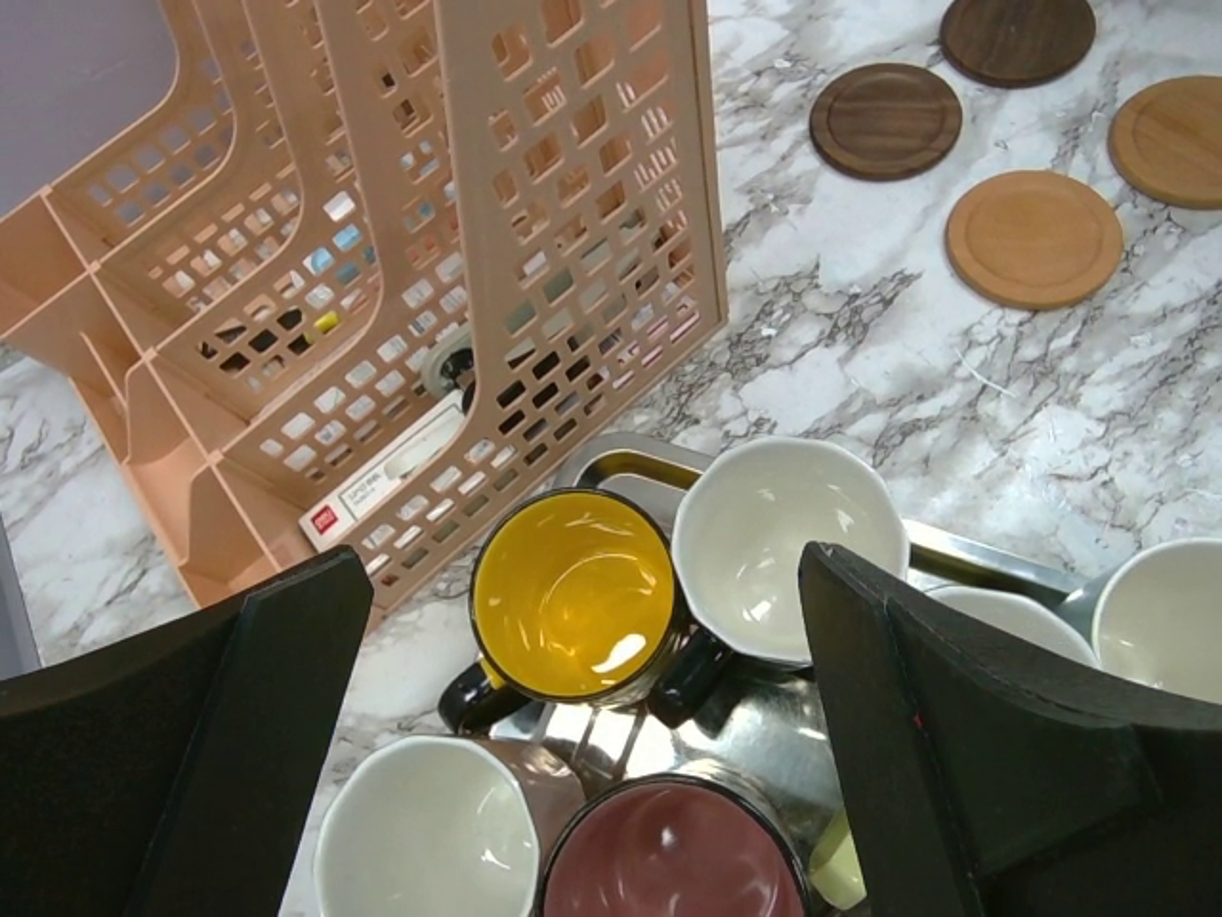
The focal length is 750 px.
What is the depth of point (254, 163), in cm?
44.0
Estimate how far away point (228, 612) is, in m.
0.104
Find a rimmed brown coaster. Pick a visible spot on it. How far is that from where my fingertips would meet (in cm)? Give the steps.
Where the fingertips would meet: pixel (581, 561), depth ≈ 14.9 cm
Rimmed brown coaster: pixel (884, 119), depth ≈ 45.8 cm
Ahead = object depth - fingertip depth = 45.8 - 14.9 = 30.9 cm
Right of the fingertips ≈ 17.2 cm
Down from the fingertips ≈ -23.4 cm
Distance = sqrt(ahead^2 + right^2 + down^2) = sqrt(30.9^2 + 17.2^2 + (-23.4)^2) = 42.4 cm
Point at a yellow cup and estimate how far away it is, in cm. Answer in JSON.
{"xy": [579, 616], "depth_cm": 38.3}
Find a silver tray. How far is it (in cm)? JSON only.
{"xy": [760, 730], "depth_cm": 35.3}
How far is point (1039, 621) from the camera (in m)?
0.245
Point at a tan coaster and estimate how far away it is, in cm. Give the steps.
Position in the image: (1033, 237)
Edge pixels: (948, 240), (1121, 240)
Size in pixels = 1121 - 948 = 173 px
Physical size ≈ 9.0 cm
Distance = focal length * physical size / size in pixels = 750 * 9.0 / 173 = 39.0 cm
